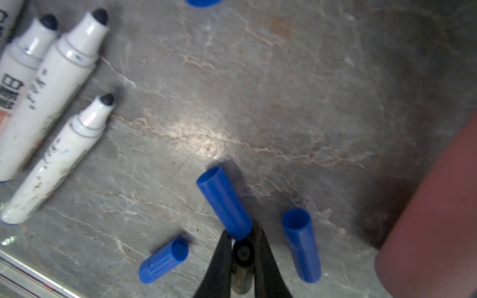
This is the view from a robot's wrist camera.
Question: Let me know the length of the blue cap at pixel (214, 184). Use a full sentence.
Answer: Judging from the image, the blue cap at pixel (214, 184) is about 1.4 in long.

Question: Teleop here, how wide is the blue cap at pixel (214, 184) so I can set the jaws? Use a full sentence.
Answer: The estimated width of the blue cap at pixel (214, 184) is 0.5 in.

Question: how far away is the black cap at pixel (48, 20) from the camera in this shot
Use a full sentence.
Answer: The black cap at pixel (48, 20) has a depth from the camera of 2.6 in.

